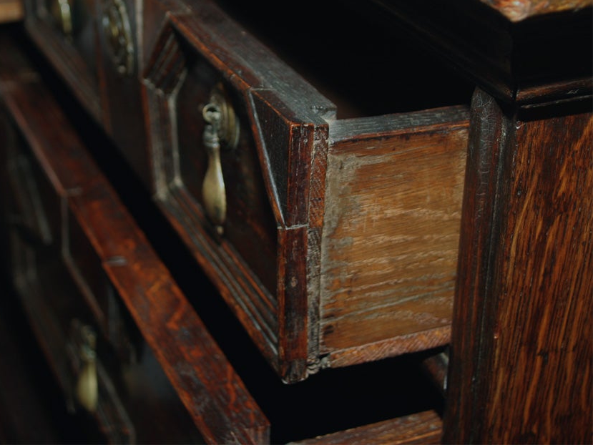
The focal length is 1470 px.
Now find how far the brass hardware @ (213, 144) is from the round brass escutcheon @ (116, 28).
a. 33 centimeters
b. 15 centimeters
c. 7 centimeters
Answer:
b
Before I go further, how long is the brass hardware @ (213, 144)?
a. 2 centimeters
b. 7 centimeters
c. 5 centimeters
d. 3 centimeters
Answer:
b
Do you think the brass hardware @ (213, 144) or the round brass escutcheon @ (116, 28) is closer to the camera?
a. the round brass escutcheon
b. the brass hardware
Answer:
b
